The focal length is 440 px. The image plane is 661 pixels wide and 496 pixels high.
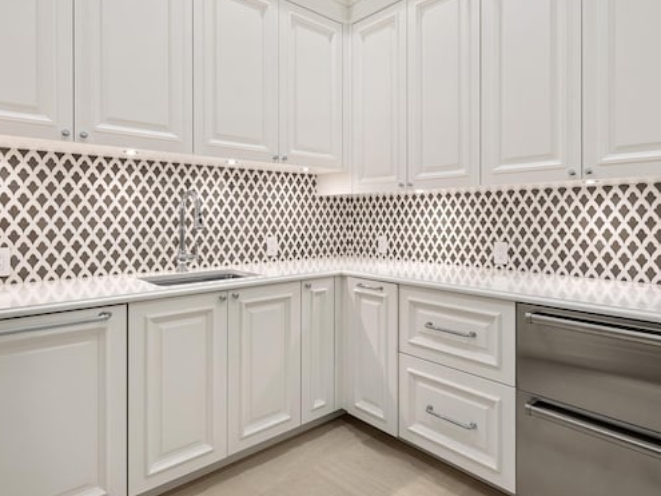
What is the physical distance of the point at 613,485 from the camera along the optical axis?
1.48 m

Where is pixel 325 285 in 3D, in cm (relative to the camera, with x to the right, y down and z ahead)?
(-3, 21, 246)

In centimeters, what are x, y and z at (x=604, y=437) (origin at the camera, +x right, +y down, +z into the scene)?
(94, 65, 148)

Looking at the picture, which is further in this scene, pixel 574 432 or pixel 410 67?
pixel 410 67

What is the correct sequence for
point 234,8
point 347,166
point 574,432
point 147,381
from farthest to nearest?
point 347,166 > point 234,8 > point 147,381 > point 574,432

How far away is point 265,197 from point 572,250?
5.93 ft

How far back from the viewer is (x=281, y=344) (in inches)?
90.0

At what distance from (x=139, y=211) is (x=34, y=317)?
2.89 ft

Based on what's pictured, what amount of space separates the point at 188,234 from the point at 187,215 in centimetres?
11

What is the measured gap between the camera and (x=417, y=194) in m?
2.84

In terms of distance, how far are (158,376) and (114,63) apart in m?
1.34

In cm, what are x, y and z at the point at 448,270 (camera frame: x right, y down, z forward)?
(65, 12, 242)

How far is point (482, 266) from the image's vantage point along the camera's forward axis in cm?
249

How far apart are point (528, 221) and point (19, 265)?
7.97 ft

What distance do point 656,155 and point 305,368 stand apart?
1.86m

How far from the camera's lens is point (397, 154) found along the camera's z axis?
2521 mm

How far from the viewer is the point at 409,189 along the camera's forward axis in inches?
97.3

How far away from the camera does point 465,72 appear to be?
2.16m

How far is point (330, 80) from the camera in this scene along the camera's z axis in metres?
2.71

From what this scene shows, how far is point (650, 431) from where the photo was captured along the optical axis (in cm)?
139

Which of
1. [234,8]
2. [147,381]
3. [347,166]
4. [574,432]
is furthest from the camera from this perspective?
[347,166]

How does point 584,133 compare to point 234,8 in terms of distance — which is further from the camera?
point 234,8

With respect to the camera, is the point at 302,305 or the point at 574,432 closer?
the point at 574,432
